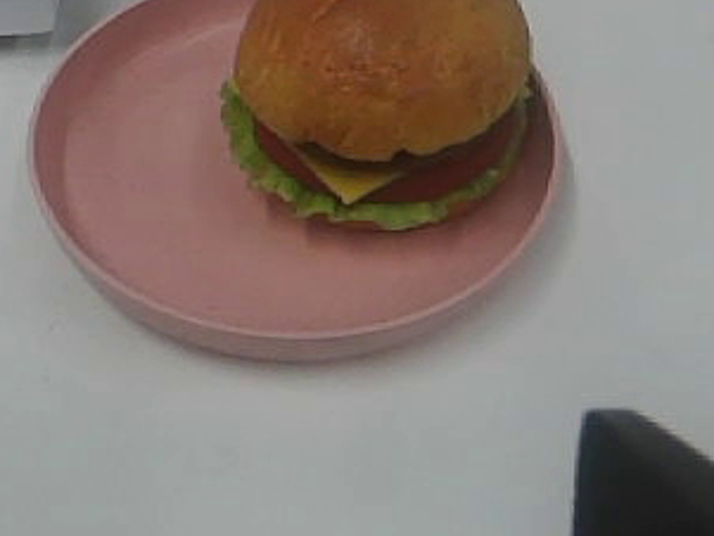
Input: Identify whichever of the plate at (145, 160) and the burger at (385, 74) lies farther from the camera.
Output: When the plate at (145, 160) and the burger at (385, 74) are compared by camera distance, the farther is the plate.
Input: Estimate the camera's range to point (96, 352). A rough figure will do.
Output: The camera depth at point (96, 352) is 43 cm.
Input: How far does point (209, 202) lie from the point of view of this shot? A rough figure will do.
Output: Point (209, 202) is at a depth of 46 cm.
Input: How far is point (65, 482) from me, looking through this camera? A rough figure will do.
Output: The z-distance from the camera to point (65, 482) is 39 cm.
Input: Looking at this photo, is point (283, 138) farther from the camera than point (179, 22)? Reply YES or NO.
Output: NO.
